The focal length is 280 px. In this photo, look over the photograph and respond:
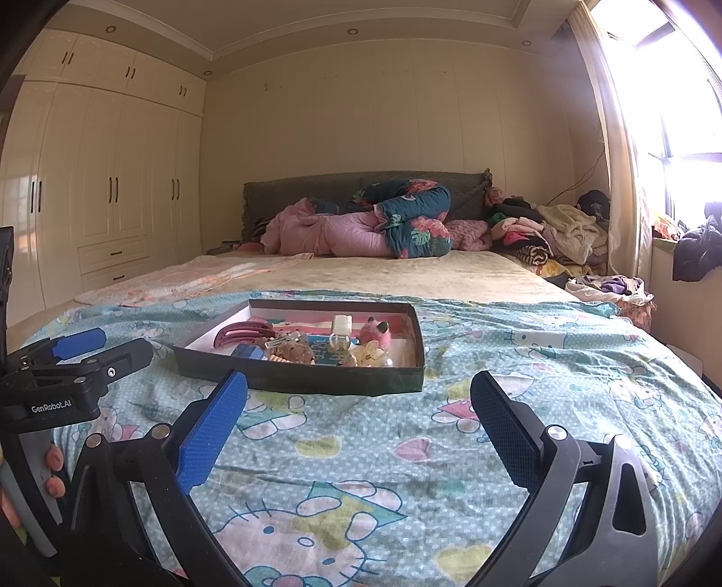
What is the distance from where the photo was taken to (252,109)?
2260 mm

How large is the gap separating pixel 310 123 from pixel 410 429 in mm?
2691

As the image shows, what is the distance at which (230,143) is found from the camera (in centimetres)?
239.2

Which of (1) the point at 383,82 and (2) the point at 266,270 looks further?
(1) the point at 383,82

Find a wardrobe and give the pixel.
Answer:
[90,190]

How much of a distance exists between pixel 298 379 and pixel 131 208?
2571 mm

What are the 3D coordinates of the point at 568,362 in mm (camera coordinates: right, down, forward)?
(292, 92, 295)

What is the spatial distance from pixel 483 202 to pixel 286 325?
78.31 inches

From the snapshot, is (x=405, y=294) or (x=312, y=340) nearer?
(x=312, y=340)

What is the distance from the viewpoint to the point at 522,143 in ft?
6.247

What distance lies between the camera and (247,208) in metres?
2.321

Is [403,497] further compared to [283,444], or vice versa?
[283,444]

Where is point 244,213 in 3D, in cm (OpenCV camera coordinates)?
(-105.2, -76.2, 233.9)

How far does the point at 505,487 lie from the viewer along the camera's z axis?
143 millimetres

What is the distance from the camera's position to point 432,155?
2116 millimetres

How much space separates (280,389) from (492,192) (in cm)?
214.8

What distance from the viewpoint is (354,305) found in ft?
1.582

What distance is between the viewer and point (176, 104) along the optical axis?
6.282 ft
